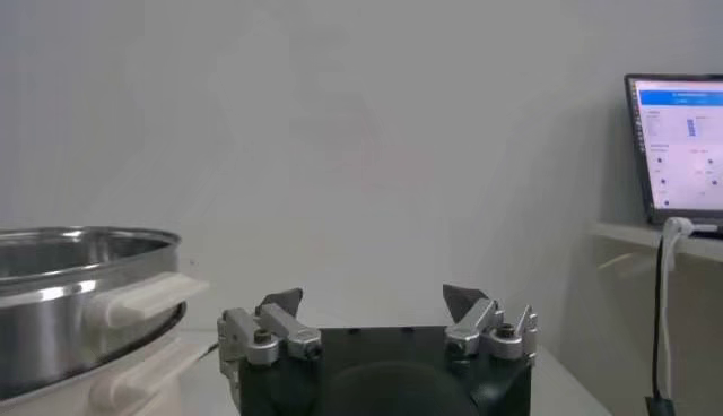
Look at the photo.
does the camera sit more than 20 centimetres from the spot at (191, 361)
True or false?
True
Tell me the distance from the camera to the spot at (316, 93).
63.1 centimetres
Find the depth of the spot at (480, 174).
62.6 centimetres
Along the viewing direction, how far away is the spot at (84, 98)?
67.0 centimetres
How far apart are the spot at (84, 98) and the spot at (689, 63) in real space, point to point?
105.1 centimetres
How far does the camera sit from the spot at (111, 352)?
26.9 centimetres
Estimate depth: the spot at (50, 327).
23.7 centimetres
